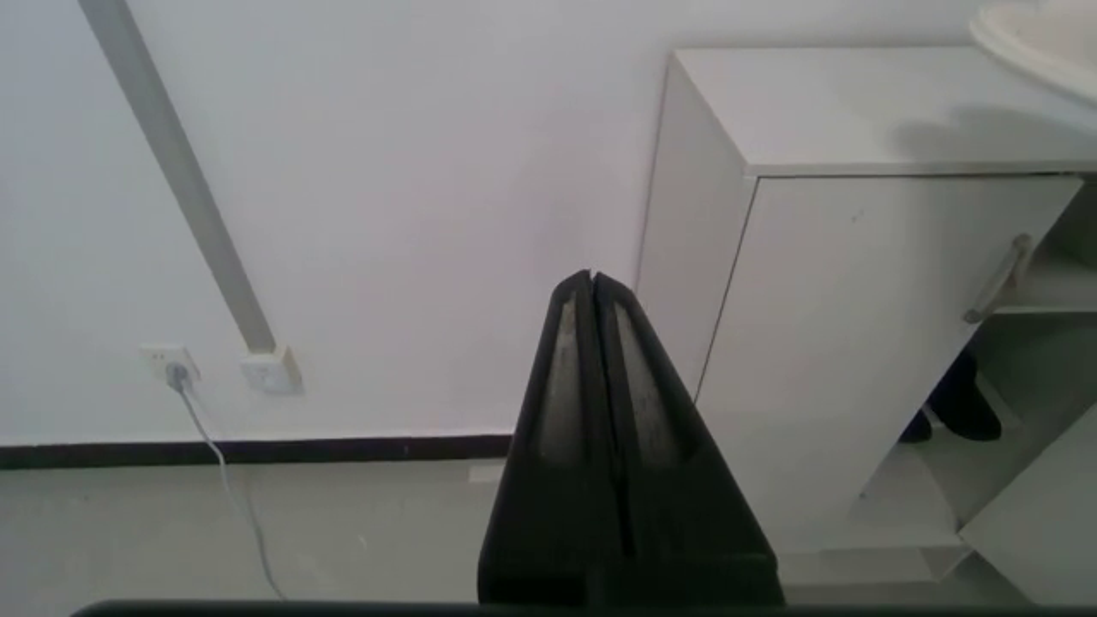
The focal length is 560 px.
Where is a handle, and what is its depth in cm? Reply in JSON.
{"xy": [1000, 278], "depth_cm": 41.1}
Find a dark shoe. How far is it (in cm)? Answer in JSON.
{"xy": [962, 403], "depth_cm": 68.5}
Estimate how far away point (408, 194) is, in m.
0.633
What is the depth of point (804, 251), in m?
0.385
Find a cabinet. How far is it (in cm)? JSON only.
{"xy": [823, 343], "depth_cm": 45.2}
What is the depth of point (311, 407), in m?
0.874
